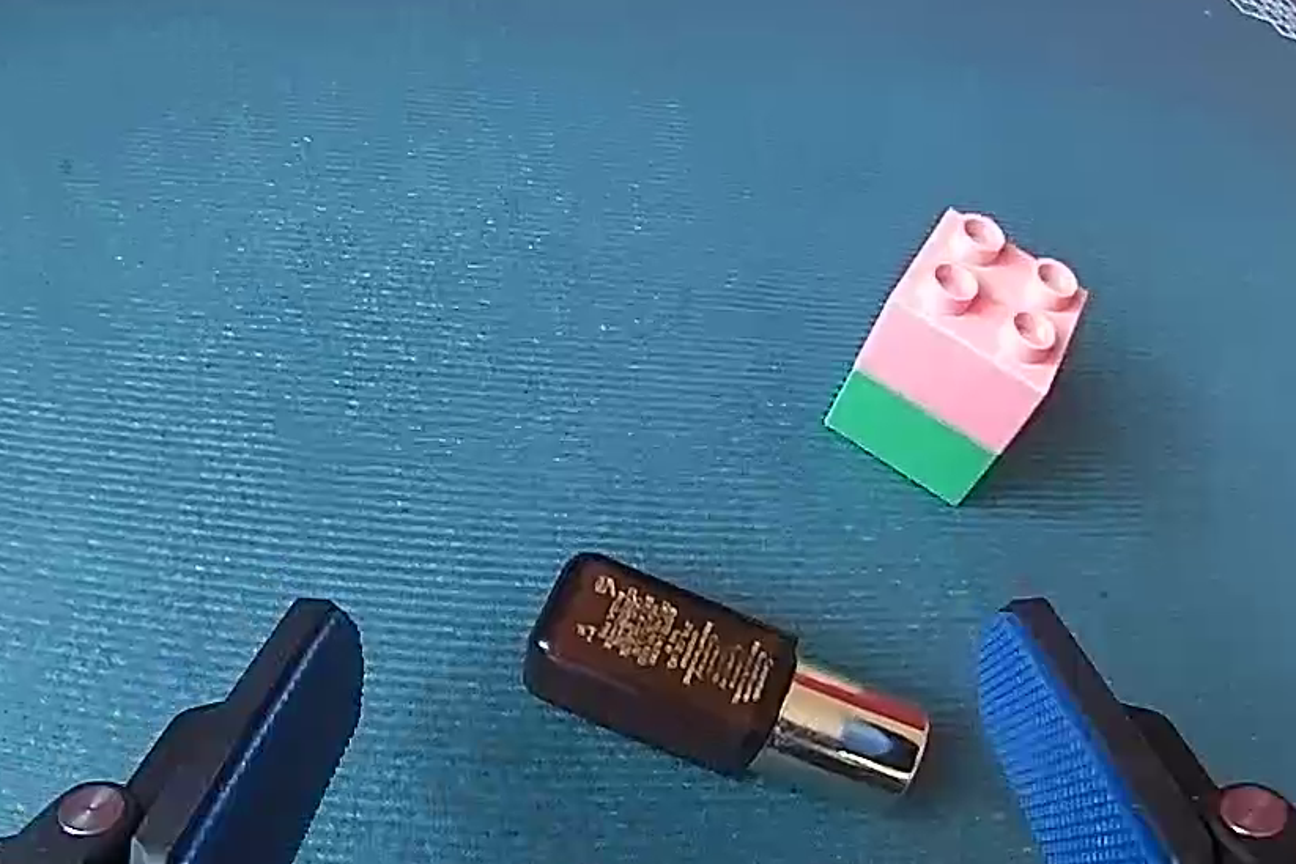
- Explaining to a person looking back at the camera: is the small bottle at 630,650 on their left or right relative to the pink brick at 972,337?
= right
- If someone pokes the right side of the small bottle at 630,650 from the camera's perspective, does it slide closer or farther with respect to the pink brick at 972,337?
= farther
